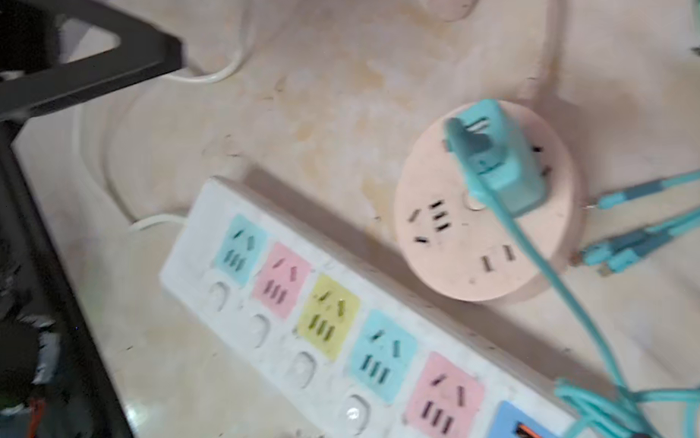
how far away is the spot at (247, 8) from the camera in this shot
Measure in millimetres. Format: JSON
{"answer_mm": 453}
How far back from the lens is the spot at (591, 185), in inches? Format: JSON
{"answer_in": 10}
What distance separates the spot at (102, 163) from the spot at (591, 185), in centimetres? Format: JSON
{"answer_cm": 44}
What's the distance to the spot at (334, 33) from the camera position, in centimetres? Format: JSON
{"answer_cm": 39}
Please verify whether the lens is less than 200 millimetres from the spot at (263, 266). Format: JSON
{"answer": false}
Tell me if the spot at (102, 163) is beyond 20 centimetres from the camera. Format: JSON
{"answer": true}
